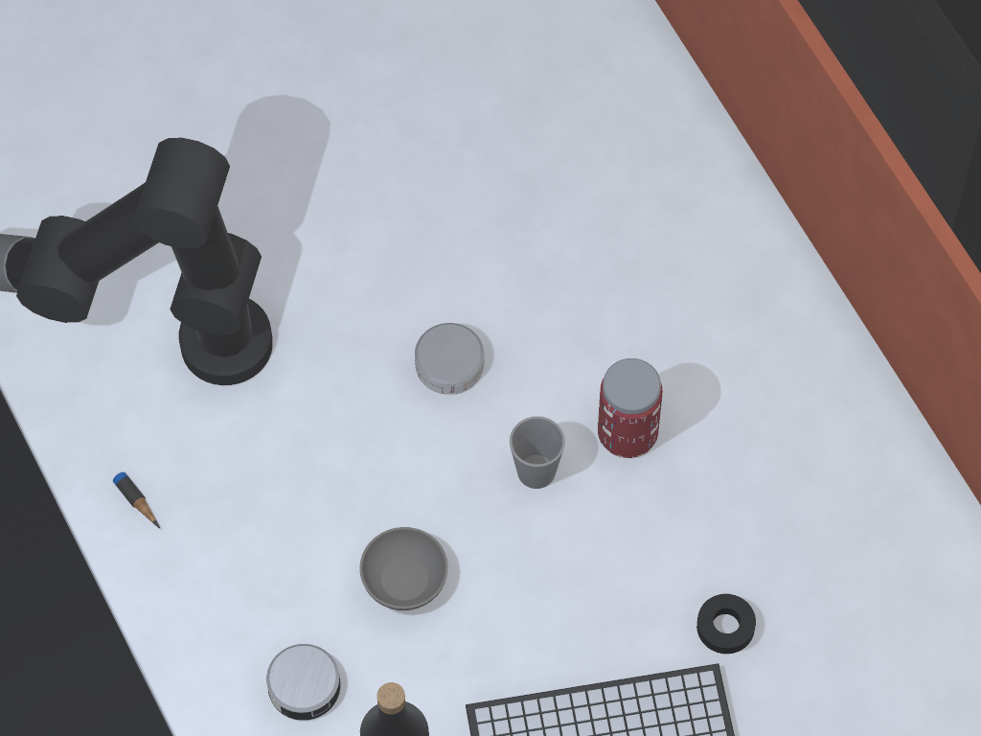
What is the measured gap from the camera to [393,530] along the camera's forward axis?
366.4 cm

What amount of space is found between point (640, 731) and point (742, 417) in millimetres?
433

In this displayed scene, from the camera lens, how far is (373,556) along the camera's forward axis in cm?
367.0

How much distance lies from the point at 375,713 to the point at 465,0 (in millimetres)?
1098

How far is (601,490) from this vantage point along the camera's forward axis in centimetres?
372.8

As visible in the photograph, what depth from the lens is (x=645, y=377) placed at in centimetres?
364.4

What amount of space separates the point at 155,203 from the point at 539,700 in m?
0.73

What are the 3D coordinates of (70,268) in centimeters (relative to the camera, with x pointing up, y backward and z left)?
(11.4, -354.9, 48.3)

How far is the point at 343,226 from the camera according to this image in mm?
3892

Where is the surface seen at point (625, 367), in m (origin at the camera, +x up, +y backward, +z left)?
(0.001, -3.650, -0.159)

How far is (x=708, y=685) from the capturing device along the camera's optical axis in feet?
11.81

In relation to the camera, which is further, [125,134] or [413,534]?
[125,134]

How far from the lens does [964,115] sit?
428.7 centimetres

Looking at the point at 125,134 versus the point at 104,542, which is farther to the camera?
the point at 125,134

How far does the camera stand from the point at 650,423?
367.2 centimetres

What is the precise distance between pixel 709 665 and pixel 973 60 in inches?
42.60
